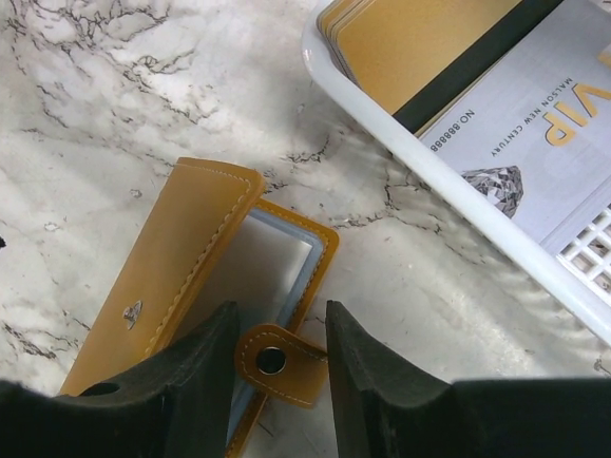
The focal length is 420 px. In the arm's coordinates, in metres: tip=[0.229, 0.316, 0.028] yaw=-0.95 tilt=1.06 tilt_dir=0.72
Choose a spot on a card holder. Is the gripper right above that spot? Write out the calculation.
Card holder: pixel (213, 245)
Where the gripper would land: (283, 310)
Error right in the image: about -0.007 m
Error up in the image: about 0.013 m
Image right, in the arm's axes = (cos(yaw), sin(yaw)) = (cos(-0.95), sin(-0.95)) = (0.582, -0.813)
Image up, in the arm's axes = (-sin(yaw), cos(yaw)) = (0.813, 0.582)
Move = error right * image right + error up * image up = -0.007 * (0.582, -0.813) + 0.013 * (0.813, 0.582) = (0.006, 0.013) m
Target = tip + move = (0.229, 0.316) + (0.006, 0.013) = (0.235, 0.329) m
Length of the move = sqrt(0.006^2 + 0.013^2) = 0.014 m
Lined up (within 0.02 m)? 0.014 < 0.02, so yes
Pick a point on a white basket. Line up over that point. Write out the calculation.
White basket: pixel (584, 266)
Where the gripper would land: (283, 310)
Error right in the image: about 0.107 m
Error up in the image: about 0.013 m
Image right, in the arm's axes = (cos(yaw), sin(yaw)) = (cos(-0.95), sin(-0.95)) = (0.582, -0.813)
Image up, in the arm's axes = (-sin(yaw), cos(yaw)) = (0.813, 0.582)
Move = error right * image right + error up * image up = 0.107 * (0.582, -0.813) + 0.013 * (0.813, 0.582) = (0.073, -0.079) m
Target = tip + move = (0.229, 0.316) + (0.073, -0.079) = (0.302, 0.237) m
Length of the move = sqrt(0.073^2 + (-0.079)^2) = 0.108 m
Lined up to begin with (within 0.02 m)? 0.108 >= 0.02, so no
